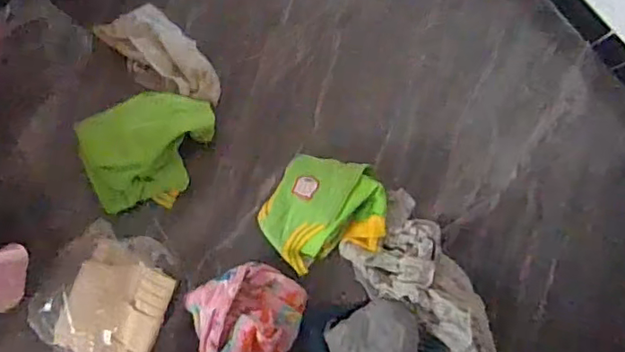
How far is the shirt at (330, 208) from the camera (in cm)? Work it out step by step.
Opposite edges: (257, 215), (386, 215)
Real span ≈ 28.8 cm
Apparent span = 386 - 257 = 129 px
Focal length ≈ 550 px
Depth = focal length × real span / apparent span = 550 × 28.8 / 129 = 122.8 cm
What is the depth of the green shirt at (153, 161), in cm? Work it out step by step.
Opposite edges: (75, 131), (215, 131)
Real span ≈ 33.3 cm
Apparent span = 215 - 75 = 140 px
Depth = focal length × real span / apparent span = 550 × 33.3 / 140 = 130.8 cm
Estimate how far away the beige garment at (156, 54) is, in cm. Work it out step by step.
Opposite edges: (129, 11), (214, 106)
Real span ≈ 31.8 cm
Apparent span = √((214 - 129)² + (106 - 11)²) = 127 px
Depth = focal length × real span / apparent span = 550 × 31.8 / 127 = 137.7 cm
